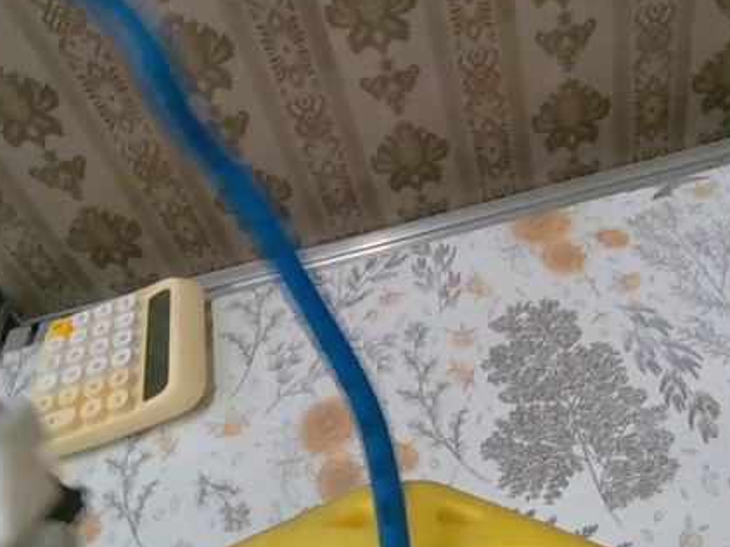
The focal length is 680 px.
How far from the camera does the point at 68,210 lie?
1.948 ft

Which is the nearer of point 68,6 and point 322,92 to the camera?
point 68,6

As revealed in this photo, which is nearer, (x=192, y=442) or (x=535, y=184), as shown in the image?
(x=192, y=442)

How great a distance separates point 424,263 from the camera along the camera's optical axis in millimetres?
515

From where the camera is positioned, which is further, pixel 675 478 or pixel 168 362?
pixel 168 362

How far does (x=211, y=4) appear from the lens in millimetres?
482

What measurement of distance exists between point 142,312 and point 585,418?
0.333 metres

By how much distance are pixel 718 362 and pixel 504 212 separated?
0.688ft

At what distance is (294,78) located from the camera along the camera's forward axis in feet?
1.727

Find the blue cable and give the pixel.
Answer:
[327,345]

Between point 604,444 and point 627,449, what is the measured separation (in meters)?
0.012

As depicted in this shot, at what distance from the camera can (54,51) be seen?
0.496 metres

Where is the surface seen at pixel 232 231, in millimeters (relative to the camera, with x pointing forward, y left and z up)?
(624, 120, 39)

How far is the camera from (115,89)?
0.521 m

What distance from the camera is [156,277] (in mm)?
656

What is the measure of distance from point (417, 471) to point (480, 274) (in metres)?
0.159

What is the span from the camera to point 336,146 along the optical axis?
22.53 inches

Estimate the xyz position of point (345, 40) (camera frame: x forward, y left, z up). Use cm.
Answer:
(50.8, 1.5, 17.6)

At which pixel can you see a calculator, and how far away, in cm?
[123,359], 49.6 cm
